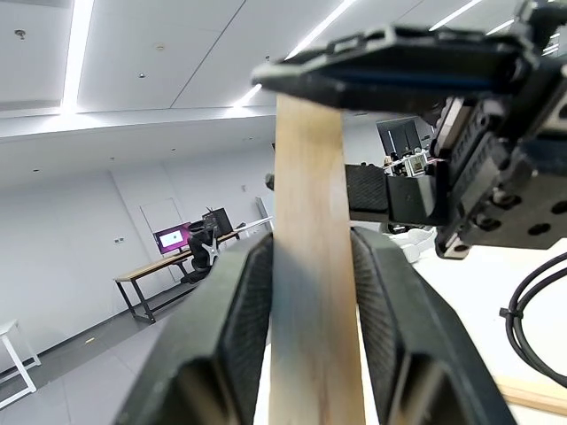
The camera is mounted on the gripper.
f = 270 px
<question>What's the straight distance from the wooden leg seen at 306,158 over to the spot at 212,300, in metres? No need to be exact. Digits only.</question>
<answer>0.06</answer>
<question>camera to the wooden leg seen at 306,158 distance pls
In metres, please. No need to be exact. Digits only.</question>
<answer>0.10</answer>
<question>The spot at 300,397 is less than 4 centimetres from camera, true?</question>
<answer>Nope.</answer>
